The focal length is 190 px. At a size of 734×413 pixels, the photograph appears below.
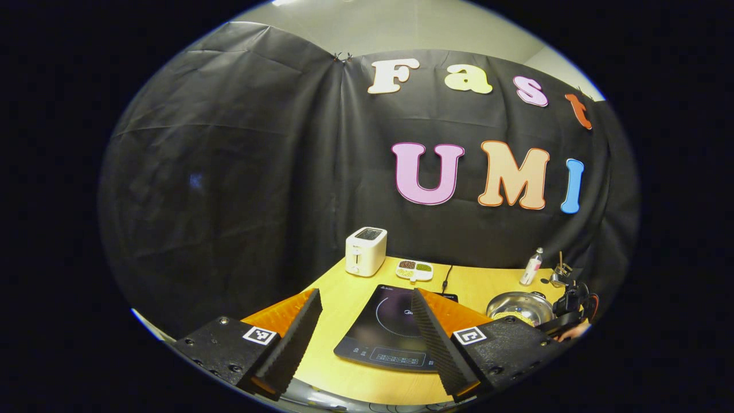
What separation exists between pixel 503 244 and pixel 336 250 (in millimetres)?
873

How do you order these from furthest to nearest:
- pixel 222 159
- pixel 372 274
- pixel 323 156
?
pixel 323 156, pixel 372 274, pixel 222 159

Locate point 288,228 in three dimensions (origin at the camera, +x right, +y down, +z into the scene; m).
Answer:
(-0.339, 0.092, 0.726)

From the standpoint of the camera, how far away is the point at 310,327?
0.095 meters

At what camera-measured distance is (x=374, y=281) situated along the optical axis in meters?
0.625

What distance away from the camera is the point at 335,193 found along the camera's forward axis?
95.0 centimetres

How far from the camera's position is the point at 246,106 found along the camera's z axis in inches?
16.40

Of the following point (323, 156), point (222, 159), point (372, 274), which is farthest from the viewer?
point (323, 156)

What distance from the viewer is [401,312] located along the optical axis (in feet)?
1.375

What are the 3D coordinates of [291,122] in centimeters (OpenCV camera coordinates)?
(-31.8, -41.3, 64.1)

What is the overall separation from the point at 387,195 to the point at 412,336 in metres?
0.662

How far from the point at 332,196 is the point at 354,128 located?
433 mm

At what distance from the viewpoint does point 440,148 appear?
0.711 m

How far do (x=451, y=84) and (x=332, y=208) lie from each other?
0.975m

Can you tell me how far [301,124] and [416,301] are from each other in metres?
0.841

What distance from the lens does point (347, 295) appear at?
1.723 feet

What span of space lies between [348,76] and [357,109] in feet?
1.062

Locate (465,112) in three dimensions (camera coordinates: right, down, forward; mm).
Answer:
(448, -504, 638)

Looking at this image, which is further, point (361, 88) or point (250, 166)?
point (361, 88)

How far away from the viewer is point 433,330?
77 mm

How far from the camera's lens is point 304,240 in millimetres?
839

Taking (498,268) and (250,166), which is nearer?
(250,166)

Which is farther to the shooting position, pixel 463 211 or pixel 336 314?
pixel 463 211
